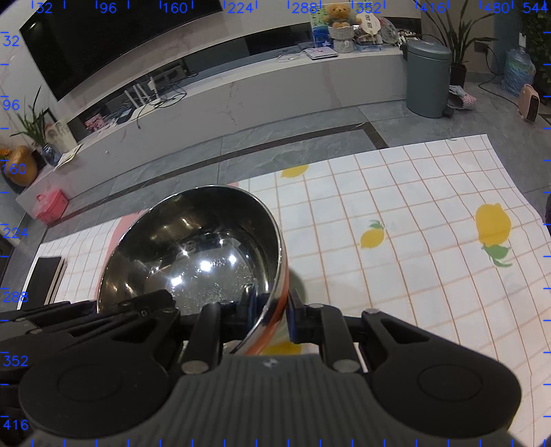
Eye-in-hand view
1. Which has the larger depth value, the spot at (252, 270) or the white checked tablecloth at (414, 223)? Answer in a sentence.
Between the spot at (252, 270) and the white checked tablecloth at (414, 223), the more distant from the lens is the white checked tablecloth at (414, 223).
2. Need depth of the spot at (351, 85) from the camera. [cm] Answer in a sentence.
Seen from the camera, the spot at (351, 85) lies at a depth of 120.7 cm.
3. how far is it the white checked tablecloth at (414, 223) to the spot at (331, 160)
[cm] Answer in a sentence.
A string stretched from the white checked tablecloth at (414, 223) to the spot at (331, 160) would measure 19.2 cm.
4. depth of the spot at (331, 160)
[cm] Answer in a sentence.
Looking through the camera, the spot at (331, 160) is about 45.1 cm away.
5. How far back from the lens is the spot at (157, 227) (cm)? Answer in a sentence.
The distance from the camera to the spot at (157, 227) is 16.6 cm.
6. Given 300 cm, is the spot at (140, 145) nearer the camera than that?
Yes
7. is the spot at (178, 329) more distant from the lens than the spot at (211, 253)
No
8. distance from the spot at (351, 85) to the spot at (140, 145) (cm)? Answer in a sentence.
The Euclidean distance from the spot at (351, 85) to the spot at (140, 145) measures 128.3 cm.
